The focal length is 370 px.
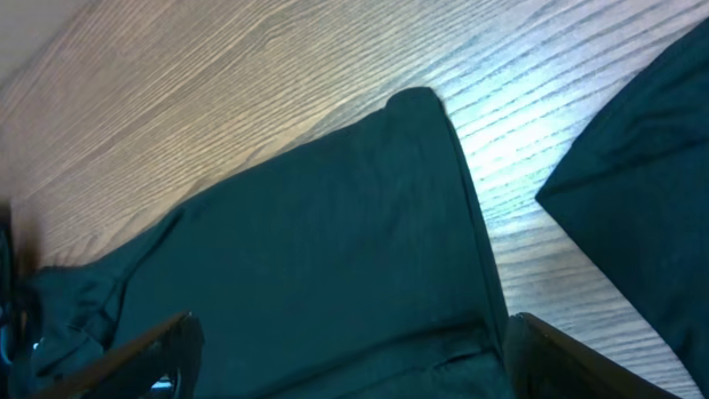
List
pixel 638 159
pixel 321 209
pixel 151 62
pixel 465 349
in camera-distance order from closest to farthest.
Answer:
pixel 638 159 < pixel 465 349 < pixel 321 209 < pixel 151 62

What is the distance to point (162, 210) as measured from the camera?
0.377 metres

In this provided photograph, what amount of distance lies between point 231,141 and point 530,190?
25.1cm

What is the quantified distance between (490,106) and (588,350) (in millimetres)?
200

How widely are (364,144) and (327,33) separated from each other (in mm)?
98

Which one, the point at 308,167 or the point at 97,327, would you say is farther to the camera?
the point at 97,327

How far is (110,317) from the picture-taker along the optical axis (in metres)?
0.417

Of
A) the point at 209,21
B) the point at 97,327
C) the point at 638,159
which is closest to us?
the point at 638,159

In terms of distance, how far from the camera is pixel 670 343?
203 millimetres

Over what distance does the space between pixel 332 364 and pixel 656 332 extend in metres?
0.214

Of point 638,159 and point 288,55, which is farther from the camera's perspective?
point 288,55

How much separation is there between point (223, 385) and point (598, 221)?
0.335 meters

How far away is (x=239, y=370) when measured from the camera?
336 mm

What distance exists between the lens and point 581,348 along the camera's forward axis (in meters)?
0.072

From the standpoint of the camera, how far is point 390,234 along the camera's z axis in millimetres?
273

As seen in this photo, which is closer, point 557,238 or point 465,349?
point 557,238

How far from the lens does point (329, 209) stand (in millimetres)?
293

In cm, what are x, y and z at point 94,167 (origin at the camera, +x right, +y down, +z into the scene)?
(-30.3, -3.7, 42.6)

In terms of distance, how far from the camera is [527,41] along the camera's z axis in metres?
0.233

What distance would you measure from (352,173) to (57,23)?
17.01 inches

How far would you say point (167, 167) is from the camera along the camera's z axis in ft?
1.225

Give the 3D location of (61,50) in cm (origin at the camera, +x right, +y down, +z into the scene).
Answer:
(-36.2, -18.4, 44.9)

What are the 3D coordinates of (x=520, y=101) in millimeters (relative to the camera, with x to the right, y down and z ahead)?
(106, -63, 236)
